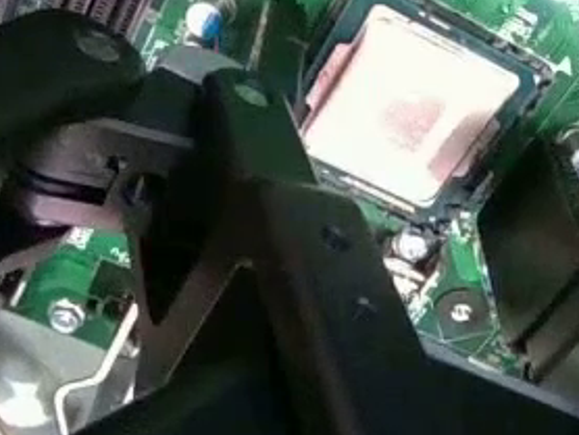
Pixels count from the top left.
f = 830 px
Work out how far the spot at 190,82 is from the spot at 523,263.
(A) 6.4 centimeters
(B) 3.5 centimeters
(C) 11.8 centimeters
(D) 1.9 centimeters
(A)
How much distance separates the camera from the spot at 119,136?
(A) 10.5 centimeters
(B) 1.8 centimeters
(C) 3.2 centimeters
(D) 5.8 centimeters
(A)
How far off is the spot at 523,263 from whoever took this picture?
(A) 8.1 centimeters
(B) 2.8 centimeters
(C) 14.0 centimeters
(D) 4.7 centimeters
(C)
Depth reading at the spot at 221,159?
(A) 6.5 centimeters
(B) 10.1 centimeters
(B)
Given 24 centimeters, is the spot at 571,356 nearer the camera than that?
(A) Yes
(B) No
(A)
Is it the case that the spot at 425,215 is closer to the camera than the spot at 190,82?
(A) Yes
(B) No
(B)
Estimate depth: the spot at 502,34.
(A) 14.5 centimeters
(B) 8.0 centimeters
(A)
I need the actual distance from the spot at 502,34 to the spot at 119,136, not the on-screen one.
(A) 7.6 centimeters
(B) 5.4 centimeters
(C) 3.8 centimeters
(A)
